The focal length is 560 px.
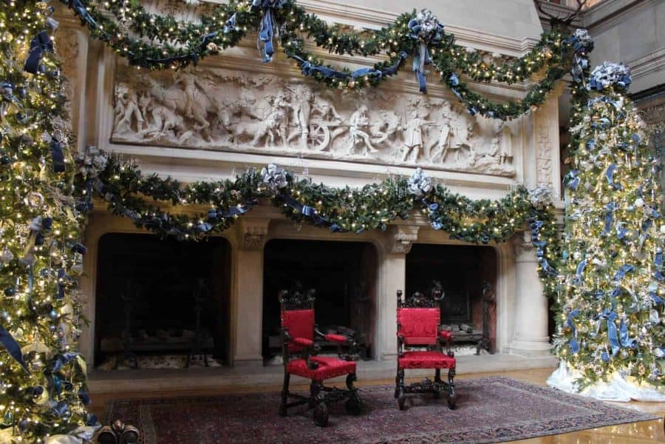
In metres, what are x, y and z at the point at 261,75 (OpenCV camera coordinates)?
(-0.91, -1.87, 7.15)

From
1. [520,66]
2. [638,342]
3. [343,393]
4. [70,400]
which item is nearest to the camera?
[70,400]

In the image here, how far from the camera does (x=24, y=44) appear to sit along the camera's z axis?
11.7 ft

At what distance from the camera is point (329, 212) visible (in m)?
6.64

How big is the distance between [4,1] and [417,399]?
16.3 ft

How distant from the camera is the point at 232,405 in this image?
18.4 ft

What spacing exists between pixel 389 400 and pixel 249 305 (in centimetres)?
210

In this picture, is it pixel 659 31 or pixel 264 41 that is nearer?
pixel 264 41

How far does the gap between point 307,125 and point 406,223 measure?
6.04 feet

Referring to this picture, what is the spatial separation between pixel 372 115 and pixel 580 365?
13.4ft

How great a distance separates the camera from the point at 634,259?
6.45 metres

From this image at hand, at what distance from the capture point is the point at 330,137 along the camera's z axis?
747cm

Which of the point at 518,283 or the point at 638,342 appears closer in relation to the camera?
the point at 638,342

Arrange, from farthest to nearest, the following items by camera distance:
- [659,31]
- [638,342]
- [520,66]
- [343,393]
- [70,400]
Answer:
[659,31], [520,66], [638,342], [343,393], [70,400]

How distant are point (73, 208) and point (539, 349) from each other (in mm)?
6528

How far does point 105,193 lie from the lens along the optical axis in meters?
5.82

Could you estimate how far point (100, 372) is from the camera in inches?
252

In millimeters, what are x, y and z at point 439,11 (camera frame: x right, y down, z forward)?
(1560, -3071, 8203)

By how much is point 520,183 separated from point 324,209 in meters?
3.48

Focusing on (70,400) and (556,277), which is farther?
(556,277)

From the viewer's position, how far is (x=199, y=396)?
589 cm

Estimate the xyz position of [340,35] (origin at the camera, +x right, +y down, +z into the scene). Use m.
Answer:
(0.10, -2.30, 6.95)

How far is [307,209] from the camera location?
6.45 metres
